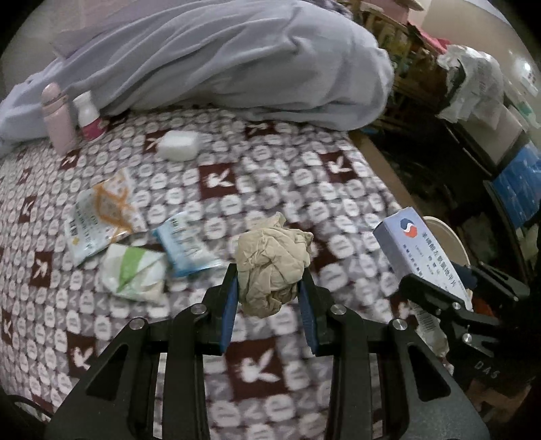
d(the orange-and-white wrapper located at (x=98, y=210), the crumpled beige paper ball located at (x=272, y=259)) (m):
0.23
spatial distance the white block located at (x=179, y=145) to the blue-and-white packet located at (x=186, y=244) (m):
0.15
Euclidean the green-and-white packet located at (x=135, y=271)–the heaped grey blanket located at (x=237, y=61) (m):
0.29
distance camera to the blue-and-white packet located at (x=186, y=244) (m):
0.19
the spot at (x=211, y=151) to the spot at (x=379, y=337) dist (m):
0.30
